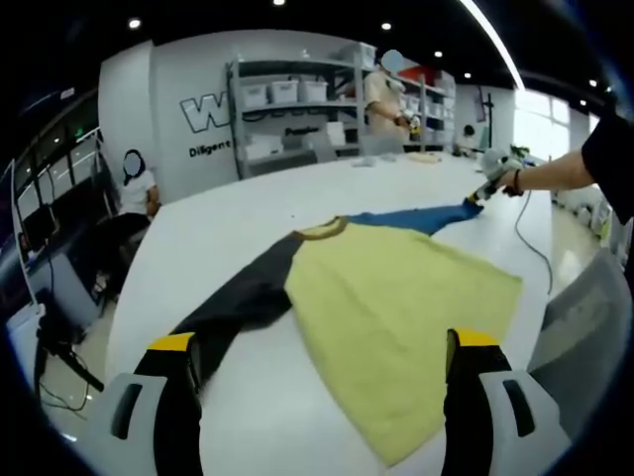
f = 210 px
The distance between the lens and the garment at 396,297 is 11.2 inches.
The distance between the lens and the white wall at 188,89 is 65.1 inches.
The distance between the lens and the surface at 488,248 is 14.2 inches.
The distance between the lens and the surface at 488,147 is 57.1 inches.
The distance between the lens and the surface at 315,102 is 77.3 inches.
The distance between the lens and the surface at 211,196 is 32.0 inches.
